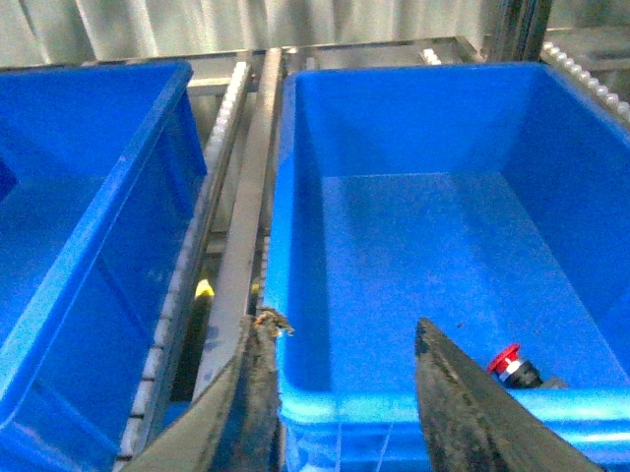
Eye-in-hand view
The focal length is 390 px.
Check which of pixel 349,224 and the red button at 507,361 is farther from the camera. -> It's pixel 349,224.
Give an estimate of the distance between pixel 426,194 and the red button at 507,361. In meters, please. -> I get 0.283 m.
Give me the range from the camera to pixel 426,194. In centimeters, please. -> 57.7 cm, roughly.
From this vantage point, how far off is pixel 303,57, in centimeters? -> Close to 103.3 cm.
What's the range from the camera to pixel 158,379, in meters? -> The camera is 0.397 m from pixel 158,379.
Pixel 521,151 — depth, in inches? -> Estimated at 21.7 in.
